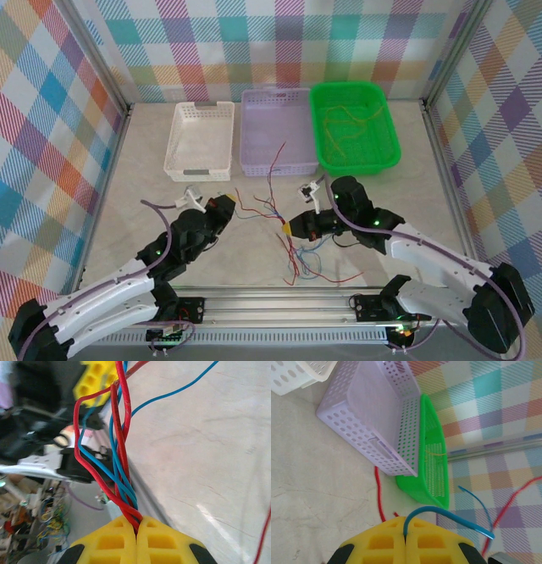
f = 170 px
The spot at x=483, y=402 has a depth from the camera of sixty-four centimetres.
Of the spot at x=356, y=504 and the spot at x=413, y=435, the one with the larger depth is the spot at x=413, y=435.
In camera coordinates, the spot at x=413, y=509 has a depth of fifty-five centimetres.
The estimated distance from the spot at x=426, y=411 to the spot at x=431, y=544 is sixty-one centimetres.
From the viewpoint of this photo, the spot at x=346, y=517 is twenty-nine centimetres away.
